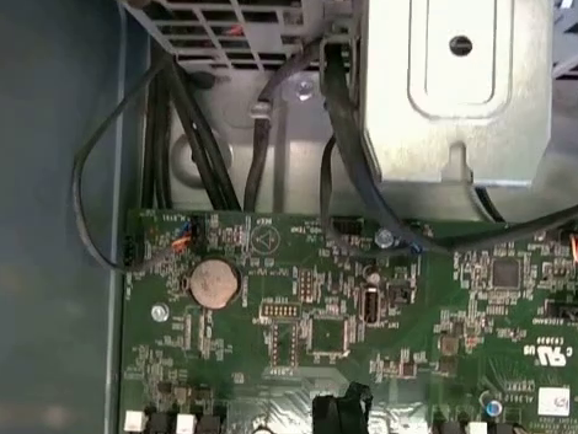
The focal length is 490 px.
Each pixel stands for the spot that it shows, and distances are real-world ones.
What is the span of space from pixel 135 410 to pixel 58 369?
5.6 centimetres

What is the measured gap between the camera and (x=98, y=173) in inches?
7.48

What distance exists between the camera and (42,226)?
154 mm

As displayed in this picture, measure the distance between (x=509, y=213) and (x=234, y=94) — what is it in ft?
0.45

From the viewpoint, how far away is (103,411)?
0.20 m

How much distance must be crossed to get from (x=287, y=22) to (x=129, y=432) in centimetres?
16.9

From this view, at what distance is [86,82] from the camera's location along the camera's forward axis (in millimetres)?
177

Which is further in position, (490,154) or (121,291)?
(121,291)

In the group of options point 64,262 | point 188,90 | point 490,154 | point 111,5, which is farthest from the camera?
point 188,90

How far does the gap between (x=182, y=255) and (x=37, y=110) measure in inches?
3.37

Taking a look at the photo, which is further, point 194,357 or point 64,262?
point 194,357

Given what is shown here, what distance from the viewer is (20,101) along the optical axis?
13.9 cm

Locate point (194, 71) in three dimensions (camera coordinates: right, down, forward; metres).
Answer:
(-0.042, -0.065, 0.220)

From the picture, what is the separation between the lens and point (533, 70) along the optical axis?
12.2cm

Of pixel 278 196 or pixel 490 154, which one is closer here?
pixel 490 154

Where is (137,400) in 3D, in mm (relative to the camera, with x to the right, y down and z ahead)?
(-65, 79, 212)

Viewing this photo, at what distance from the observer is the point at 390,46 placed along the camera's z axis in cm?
12.5

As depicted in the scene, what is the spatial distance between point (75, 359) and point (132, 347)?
3.6cm

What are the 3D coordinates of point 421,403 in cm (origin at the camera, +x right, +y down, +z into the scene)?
(5.6, 7.9, 20.5)

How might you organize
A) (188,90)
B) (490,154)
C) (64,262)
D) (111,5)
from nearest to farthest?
(490,154) → (64,262) → (111,5) → (188,90)

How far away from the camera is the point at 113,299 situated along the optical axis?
20.8cm

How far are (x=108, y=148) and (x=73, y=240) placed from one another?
0.141 feet

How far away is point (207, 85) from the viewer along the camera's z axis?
22.8 cm
